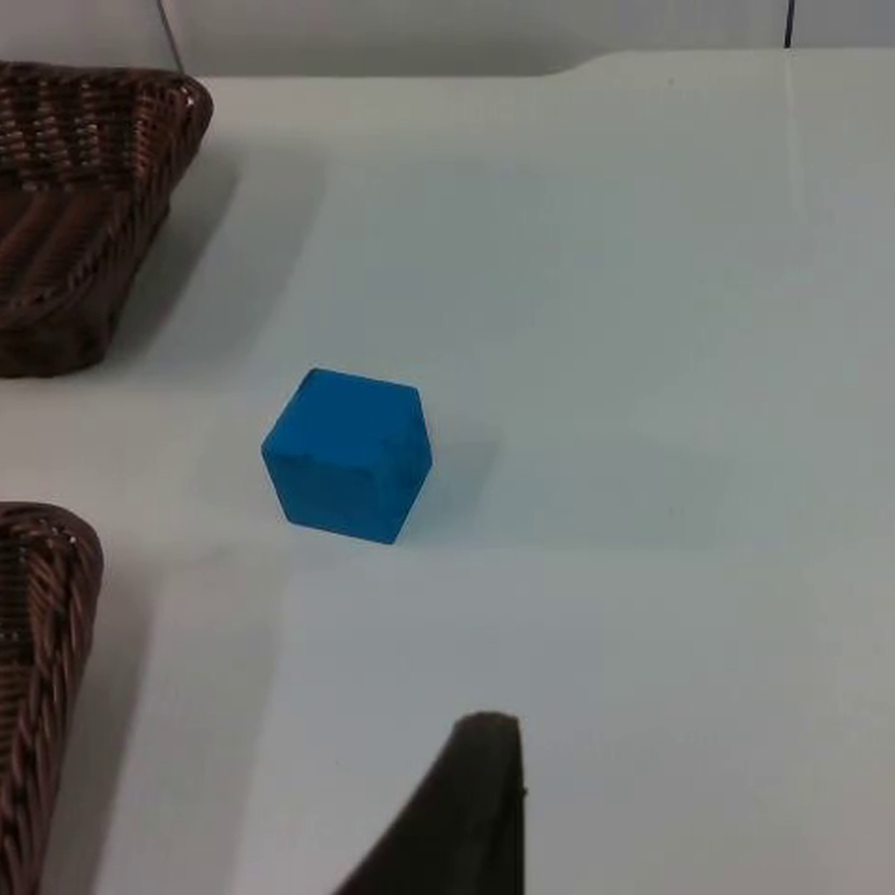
For the blue cube, is its width over 10 cm? Yes or no?
No
Find the depth of the blue cube. Give it in cm.
Approximately 45.0 cm
